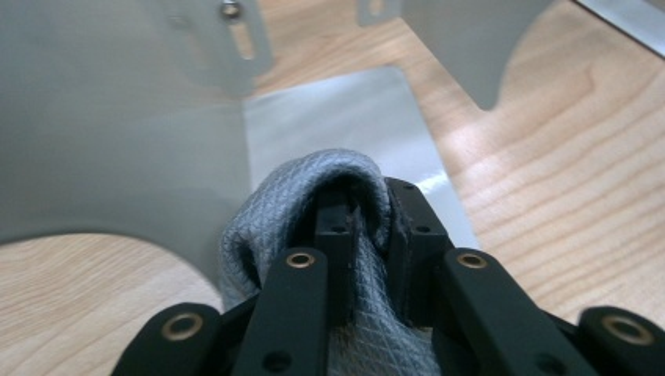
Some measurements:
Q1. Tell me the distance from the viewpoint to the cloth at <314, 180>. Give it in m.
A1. roughly 0.096 m

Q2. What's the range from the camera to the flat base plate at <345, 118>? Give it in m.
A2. roughly 0.169 m

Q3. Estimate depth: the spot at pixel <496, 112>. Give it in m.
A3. roughly 0.163 m

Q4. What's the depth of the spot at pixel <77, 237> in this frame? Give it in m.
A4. roughly 0.149 m

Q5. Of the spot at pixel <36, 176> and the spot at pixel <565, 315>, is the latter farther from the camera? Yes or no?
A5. no

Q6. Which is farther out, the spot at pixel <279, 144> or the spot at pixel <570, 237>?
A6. the spot at pixel <279, 144>

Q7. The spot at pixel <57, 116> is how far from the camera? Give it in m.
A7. roughly 0.186 m

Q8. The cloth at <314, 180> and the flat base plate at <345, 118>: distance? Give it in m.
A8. roughly 0.081 m

